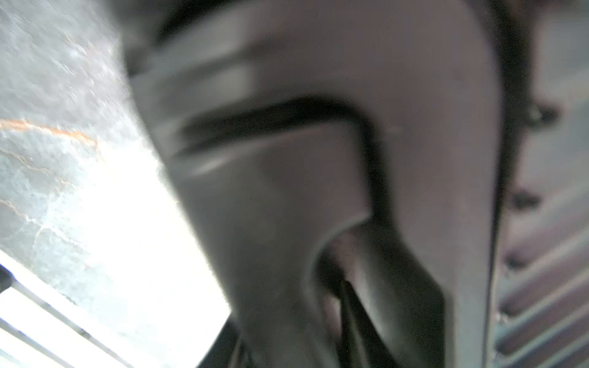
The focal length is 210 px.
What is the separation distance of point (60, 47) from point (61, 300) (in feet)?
0.678

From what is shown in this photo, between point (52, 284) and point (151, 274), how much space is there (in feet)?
0.251

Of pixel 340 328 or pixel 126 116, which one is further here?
pixel 126 116

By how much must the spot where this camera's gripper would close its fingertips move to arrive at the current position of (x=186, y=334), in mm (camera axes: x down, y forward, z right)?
(115, 140, -125)

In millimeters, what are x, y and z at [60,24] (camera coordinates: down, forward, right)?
(-113, 159, -182)

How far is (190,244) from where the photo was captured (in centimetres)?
21.9

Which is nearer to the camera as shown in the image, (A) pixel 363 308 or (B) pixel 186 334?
(A) pixel 363 308

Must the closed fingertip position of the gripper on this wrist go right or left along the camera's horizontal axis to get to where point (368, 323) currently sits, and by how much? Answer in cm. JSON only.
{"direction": "right", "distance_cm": 2.4}

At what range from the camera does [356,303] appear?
0.258 ft

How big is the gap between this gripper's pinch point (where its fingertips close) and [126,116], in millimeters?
202

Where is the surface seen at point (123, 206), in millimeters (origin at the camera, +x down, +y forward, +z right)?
(23, 193, -162)

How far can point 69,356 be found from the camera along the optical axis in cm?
20.3

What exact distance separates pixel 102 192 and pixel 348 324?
0.227 m

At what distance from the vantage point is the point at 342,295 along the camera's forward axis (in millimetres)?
84

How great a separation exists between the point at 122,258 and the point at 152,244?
28mm

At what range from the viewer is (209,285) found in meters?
0.233

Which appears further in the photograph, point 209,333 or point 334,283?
point 209,333

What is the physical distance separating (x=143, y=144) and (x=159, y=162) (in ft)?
0.063

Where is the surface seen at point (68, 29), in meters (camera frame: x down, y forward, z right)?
(-0.110, 0.161, -0.178)

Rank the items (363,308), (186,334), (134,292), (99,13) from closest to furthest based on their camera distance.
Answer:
(363,308)
(99,13)
(134,292)
(186,334)

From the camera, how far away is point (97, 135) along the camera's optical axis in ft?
0.583

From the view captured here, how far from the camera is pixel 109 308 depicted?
205 millimetres

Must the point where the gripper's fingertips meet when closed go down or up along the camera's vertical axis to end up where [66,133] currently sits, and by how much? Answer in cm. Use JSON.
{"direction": "up", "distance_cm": 8.7}

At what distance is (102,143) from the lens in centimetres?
18.0

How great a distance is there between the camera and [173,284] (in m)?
0.220

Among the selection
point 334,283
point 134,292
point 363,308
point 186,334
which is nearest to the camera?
point 363,308

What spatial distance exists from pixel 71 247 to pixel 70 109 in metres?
0.115
